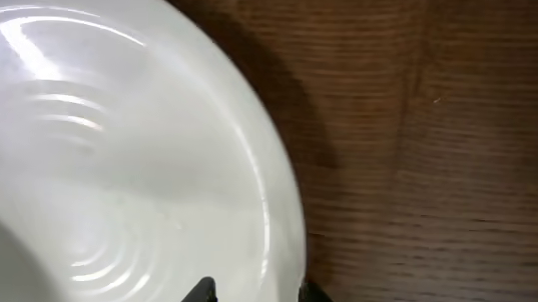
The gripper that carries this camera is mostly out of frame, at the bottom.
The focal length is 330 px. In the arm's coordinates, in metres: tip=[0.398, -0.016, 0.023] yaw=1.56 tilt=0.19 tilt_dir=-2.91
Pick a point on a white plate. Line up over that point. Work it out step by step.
White plate: at (111, 195)
Going straight down, the gripper lands at: (260, 253)
Gap right in the image ≈ -0.056 m
Gap up in the image ≈ 0.019 m
Image right, in the arm's axes = (cos(yaw), sin(yaw)) = (cos(1.56), sin(1.56)) = (0.011, 1.000)
Image up, in the arm's axes = (-sin(yaw), cos(yaw)) = (-1.000, 0.011)
Move = gap right × image right + gap up × image up = -0.056 × (0.011, 1.000) + 0.019 × (-1.000, 0.011) = (-0.020, -0.056) m
New position = tip + move = (0.398, -0.016) + (-0.020, -0.056) = (0.378, -0.072) m
Distance to move = √((-0.020)² + (-0.056)²) = 0.059 m
Lined up before the move (within 0.02 m)? 0.059 ≥ 0.02, so no
